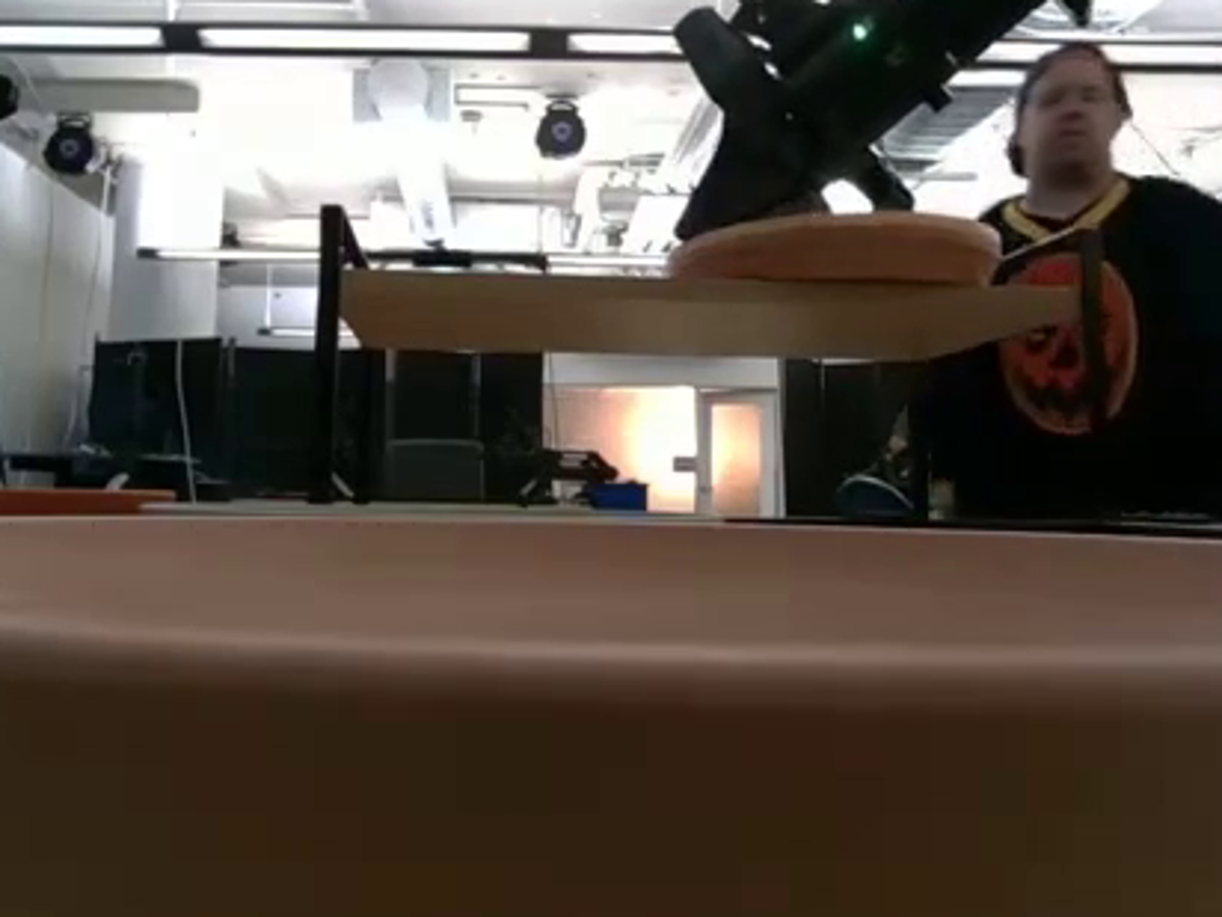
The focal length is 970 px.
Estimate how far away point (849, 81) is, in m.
0.460
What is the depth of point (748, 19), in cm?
50.9
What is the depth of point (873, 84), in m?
0.456
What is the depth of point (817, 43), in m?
0.482
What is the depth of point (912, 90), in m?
0.458
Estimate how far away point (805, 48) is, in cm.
48.5
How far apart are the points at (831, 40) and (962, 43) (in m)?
0.058
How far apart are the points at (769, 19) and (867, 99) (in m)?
0.071
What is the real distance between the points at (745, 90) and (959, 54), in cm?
11.0
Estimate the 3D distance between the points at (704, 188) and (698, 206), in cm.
1.0
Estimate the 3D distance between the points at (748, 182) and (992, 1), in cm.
13.0
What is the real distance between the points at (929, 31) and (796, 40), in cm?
6.2
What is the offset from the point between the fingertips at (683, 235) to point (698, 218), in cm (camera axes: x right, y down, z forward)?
0.5, -0.7, -1.6
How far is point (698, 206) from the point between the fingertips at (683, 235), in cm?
2.1
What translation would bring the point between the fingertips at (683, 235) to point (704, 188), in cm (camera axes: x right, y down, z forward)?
0.8, -2.2, -1.9
